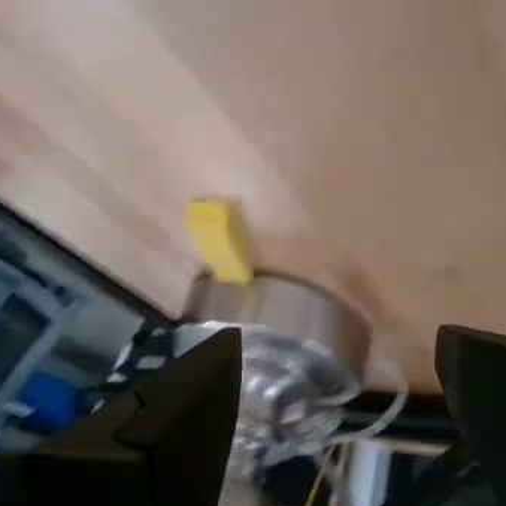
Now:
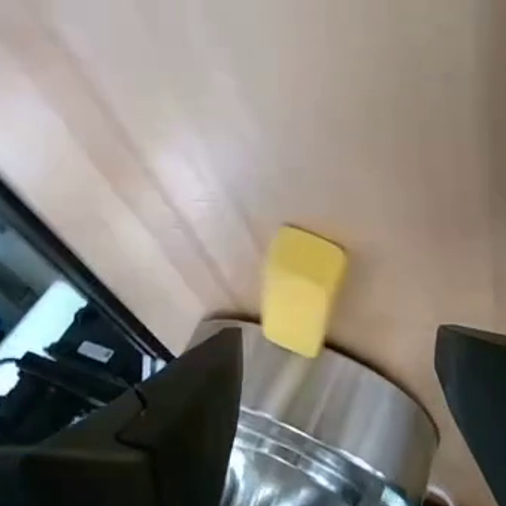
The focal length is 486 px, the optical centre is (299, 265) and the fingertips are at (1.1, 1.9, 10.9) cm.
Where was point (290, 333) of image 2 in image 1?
[227, 271]
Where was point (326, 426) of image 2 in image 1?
[276, 326]
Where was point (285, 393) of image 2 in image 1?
[247, 313]
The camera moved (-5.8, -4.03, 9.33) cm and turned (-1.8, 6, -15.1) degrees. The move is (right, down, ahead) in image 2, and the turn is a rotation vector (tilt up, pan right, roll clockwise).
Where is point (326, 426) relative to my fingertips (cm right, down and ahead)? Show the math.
Match in image 1: (276, 326)
Lens distortion: small
With the camera's turn undone = (276, 326) rotated by (1.8, -6, 15.1) degrees = (212, 296)
Disparity in y = 296 - 426 = -130 px
Pixels from centre = 296 - 265 = 31 px
Depth = (focal length · move down - pixels from centre · move ahead) / disparity = (486 · (-4.03) - 31 · 9.33) / (-130) = (-1958.58 - 289.23) / (-130) = -2247.81 / (-130) = 17.3 cm
Right of the camera = (x - centre x) · depth / focal length = (326 - 299) · 17.3 / 486 = 1.0 cm
Down from the camera = (y - centre y) · depth / focal length = (426 - 265) · 17.3 / 486 = 5.7 cm
From the fingertips = (right, down, depth) - fingertips = (1.0, 5.7, 17.3) - (1.1, 1.9, 10.9) = (-0.1, 3.8, 6.4) cm
Between the fingers? no
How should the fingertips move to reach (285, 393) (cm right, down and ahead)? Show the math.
Match in image 1: (247, 313)
Lens distortion: small
With the camera's turn undone = (247, 313) rotated by (1.8, -6, 15.1) degrees = (187, 276)
Disparity in y = 276 - 393 = -117 px
Pixels from centre = 276 - 265 = 11 px
Depth = (focal length · move down - pixels from centre · move ahead) / disparity = (486 · (-4.03) - 11 · 9.33) / (-117) = (-1958.58 - 102.63) / (-117) = -2061.21 / (-117) = 17.6 cm
Right of the camera = (x - centre x) · depth / focal length = (285 - 299) · 17.6 / 486 = -0.5 cm
Down from the camera = (y - centre y) · depth / focal length = (393 - 265) · 17.6 / 486 = 4.6 cm
From the fingertips = (right, down, depth) - fingertips = (-0.5, 4.6, 17.6) - (1.1, 1.9, 10.9) = (-1.6, 2.7, 6.7) cm
Between the fingers? no
